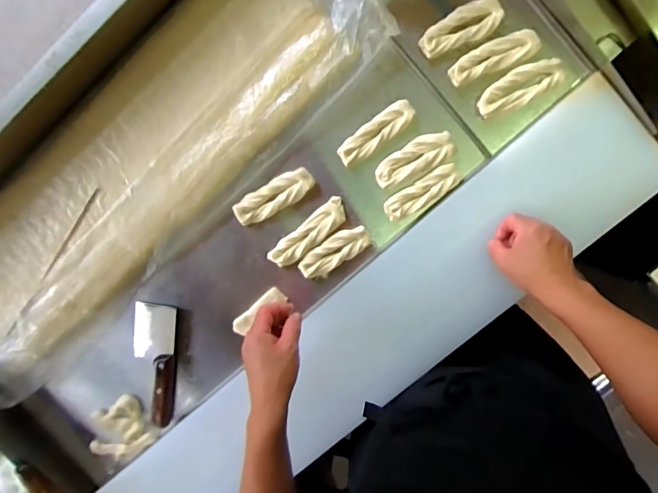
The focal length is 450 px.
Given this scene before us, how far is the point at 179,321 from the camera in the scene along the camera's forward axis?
0.720 metres

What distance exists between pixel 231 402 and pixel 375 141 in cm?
46.4

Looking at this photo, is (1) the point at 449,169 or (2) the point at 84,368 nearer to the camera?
(1) the point at 449,169

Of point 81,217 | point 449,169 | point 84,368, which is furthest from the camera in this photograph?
point 84,368

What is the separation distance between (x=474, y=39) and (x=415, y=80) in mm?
95

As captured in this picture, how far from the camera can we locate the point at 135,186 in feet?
2.217

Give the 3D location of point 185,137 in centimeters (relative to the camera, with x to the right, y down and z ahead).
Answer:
(-20.8, -15.9, 66.1)

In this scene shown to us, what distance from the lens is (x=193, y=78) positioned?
66.4cm

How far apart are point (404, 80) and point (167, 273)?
46.6 cm

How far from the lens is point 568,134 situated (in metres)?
0.682

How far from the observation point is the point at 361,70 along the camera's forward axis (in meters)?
0.635

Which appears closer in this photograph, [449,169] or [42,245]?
[449,169]

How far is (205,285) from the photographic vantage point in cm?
72.5

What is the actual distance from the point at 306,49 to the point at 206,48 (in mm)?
152

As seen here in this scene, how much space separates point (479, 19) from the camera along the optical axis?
2.083ft

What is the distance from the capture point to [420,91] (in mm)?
652

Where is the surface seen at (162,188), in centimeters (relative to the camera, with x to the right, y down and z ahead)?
(-24.3, -8.5, 66.5)

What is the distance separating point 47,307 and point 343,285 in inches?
18.26

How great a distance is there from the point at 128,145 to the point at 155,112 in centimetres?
6.4

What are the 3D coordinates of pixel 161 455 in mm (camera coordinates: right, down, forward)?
(-271, 338, 731)

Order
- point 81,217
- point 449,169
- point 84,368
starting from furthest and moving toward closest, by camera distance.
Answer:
point 84,368 → point 81,217 → point 449,169

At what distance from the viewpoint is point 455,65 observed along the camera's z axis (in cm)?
62.8
